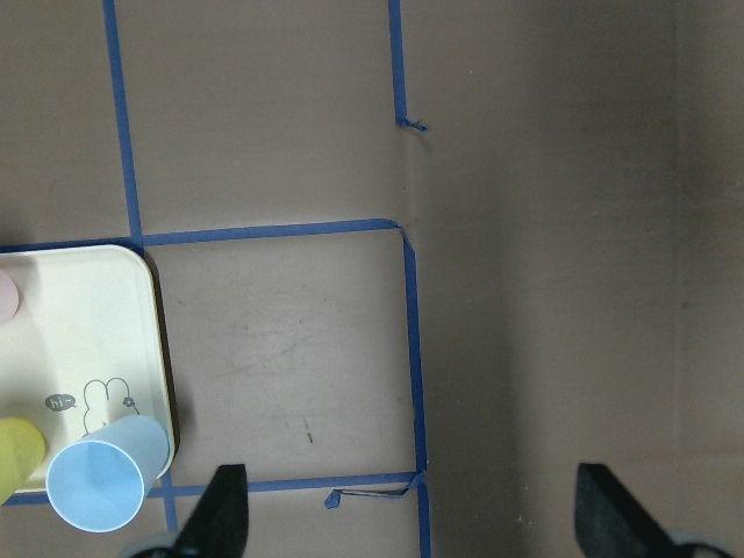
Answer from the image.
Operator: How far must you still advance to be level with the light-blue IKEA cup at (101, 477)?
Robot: 28.9 centimeters
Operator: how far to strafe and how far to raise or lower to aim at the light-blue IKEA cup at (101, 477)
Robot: Left 25.1 centimeters; down 14.6 centimeters
